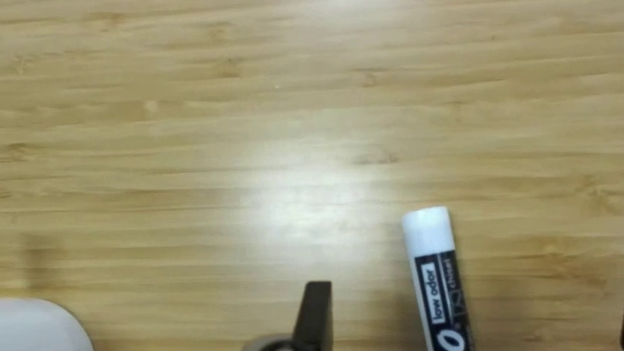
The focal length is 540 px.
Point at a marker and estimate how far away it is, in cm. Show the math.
Pixel: (446, 314)
Opposite edges: (421, 319), (466, 311)
Size in pixels = √((466 - 421)² + (319 - 311)²) = 46 px
Actual size ≈ 1.6 cm
Distance from the camera = focal length × actual size / size in pixels = 540 × 1.6 / 46 = 18.8 cm
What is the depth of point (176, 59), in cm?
22.7
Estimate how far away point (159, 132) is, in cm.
22.6
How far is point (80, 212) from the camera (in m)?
0.229
